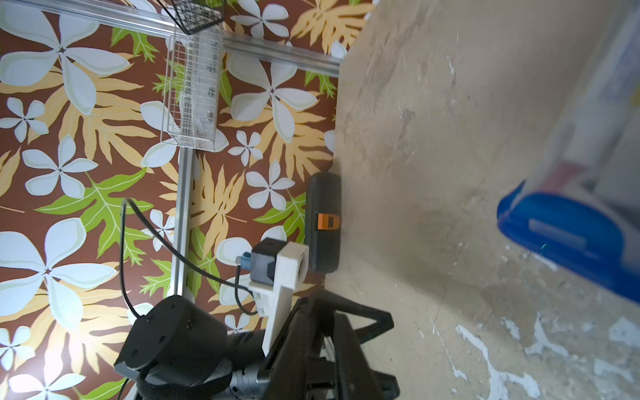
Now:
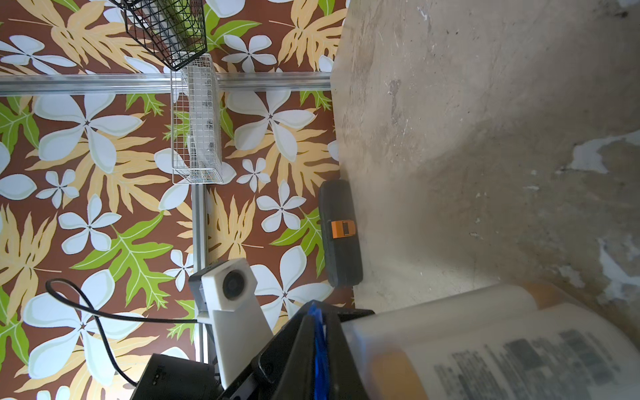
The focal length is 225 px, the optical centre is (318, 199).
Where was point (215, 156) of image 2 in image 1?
[212, 125]
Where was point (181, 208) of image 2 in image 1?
[165, 169]
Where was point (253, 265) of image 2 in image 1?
[234, 237]
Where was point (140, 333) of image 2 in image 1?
[111, 285]
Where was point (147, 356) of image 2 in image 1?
[118, 308]
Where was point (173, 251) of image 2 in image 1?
[153, 211]
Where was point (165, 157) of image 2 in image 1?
[153, 111]
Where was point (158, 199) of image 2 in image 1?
[141, 154]
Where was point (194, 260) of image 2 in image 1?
[175, 223]
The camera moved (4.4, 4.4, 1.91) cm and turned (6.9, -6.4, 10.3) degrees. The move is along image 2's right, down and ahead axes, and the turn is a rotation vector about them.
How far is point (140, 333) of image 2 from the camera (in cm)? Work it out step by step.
Same point in image 1: (111, 285)
Lens distortion: small, but non-square pixels can throw off triangulation
Depth ≈ 58.9 cm
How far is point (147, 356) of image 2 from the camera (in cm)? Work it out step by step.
Same point in image 1: (118, 308)
Lens distortion: small, but non-square pixels can throw off triangulation
Depth ≈ 58.5 cm
